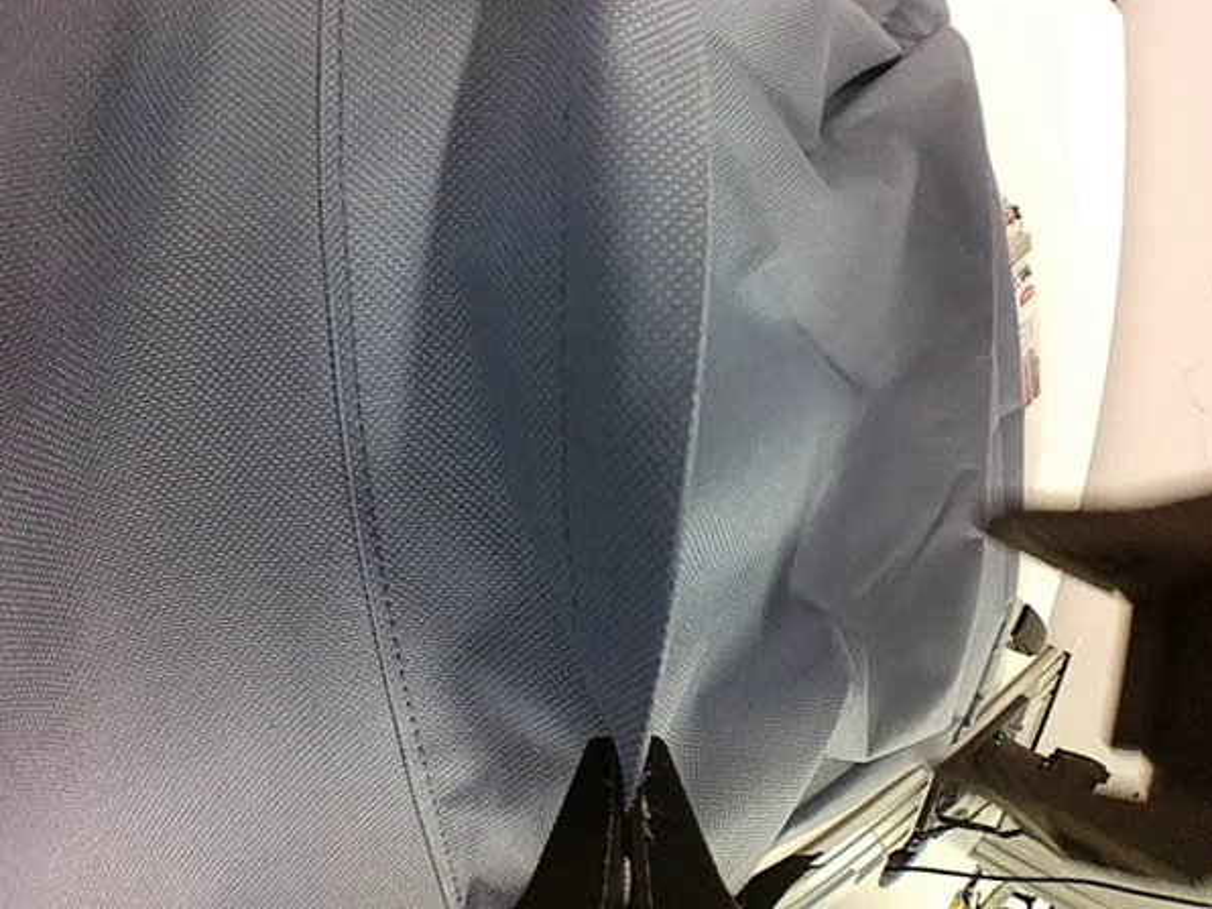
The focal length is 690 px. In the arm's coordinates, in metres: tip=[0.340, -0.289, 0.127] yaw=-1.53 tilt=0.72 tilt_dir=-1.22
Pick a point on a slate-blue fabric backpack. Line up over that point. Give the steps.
Slate-blue fabric backpack: at (409, 381)
Spot straight below the gripper: (506, 650)
Gap right in the image ≈ -0.010 m
Gap up in the image ≈ 0.050 m
Image right, in the arm's axes = (cos(yaw), sin(yaw)) = (cos(-1.53), sin(-1.53)) = (0.041, -0.999)
Image up, in the arm's axes = (-sin(yaw), cos(yaw)) = (0.999, 0.041)
Move = gap right * image right + gap up * image up = -0.010 * (0.041, -0.999) + 0.050 * (0.999, 0.041) = (0.050, 0.012) m
Target = tip + move = (0.340, -0.289) + (0.050, 0.012) = (0.390, -0.277) m
Distance to move = sqrt(0.050^2 + 0.012^2) = 0.051 m
Lined up before moving (within 0.02 m)? 0.051 >= 0.02, so no
